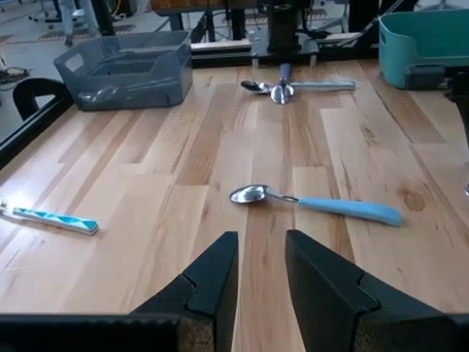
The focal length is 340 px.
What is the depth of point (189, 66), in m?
0.574
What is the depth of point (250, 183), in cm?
35.4
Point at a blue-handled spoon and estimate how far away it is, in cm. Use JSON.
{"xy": [249, 194], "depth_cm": 33.0}
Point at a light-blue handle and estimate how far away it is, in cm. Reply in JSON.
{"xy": [378, 212], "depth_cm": 28.9}
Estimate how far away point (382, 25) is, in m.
0.501
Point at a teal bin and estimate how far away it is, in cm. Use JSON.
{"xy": [429, 39], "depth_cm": 54.8}
